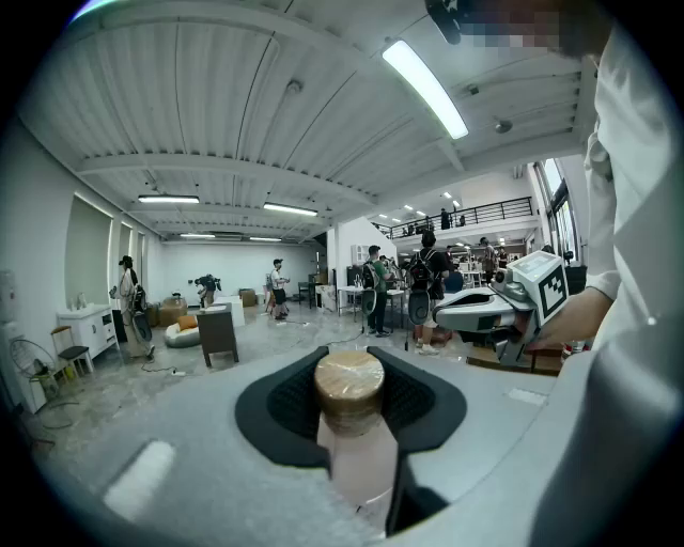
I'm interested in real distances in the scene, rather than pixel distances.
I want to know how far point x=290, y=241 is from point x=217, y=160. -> 498.0 cm.
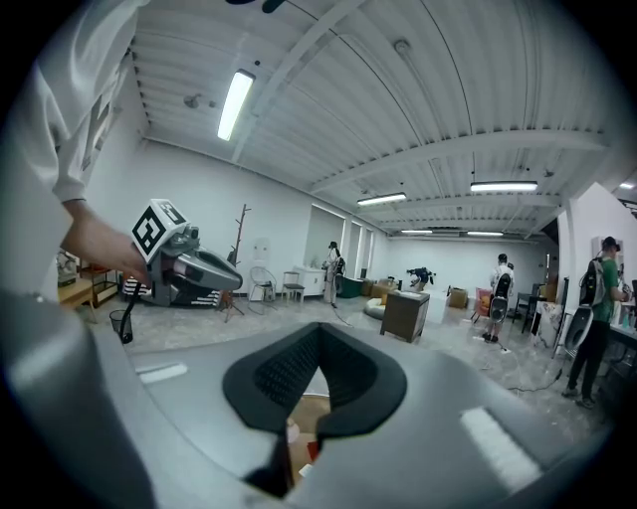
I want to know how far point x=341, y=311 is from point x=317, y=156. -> 320.3 cm.
